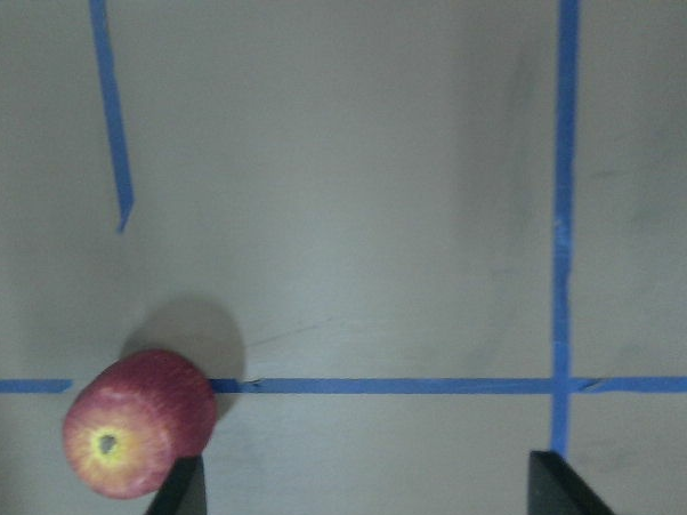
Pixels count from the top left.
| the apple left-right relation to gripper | left |
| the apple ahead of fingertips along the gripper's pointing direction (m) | 0.11 |
